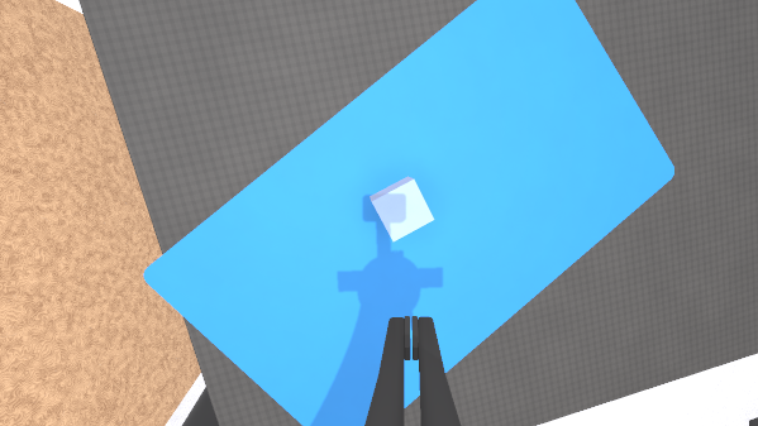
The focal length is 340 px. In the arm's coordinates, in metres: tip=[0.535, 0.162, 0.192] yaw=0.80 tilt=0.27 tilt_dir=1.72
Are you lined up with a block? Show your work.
Block: pixel (401, 207)
Going straight down, the gripper lands at: (373, 212)
Gap right in the picture ≈ 0.029 m
Gap up in the picture ≈ 0.012 m
Picture right, in the arm's axes = (cos(yaw), sin(yaw)) = (cos(0.80), sin(0.80)) = (0.697, 0.717)
Picture up, in the arm's axes = (-sin(yaw), cos(yaw)) = (-0.717, 0.697)
Move = gap right × picture right + gap up × picture up = 0.029 × (0.697, 0.717) + 0.012 × (-0.717, 0.697) = (0.012, 0.029) m
New position = tip + move = (0.535, 0.162) + (0.012, 0.029) = (0.547, 0.191) m
Length of the move = √(0.012² + 0.029²) = 0.031 m
Lined up (within 0.02 m)? 0.031 ≥ 0.02, so no
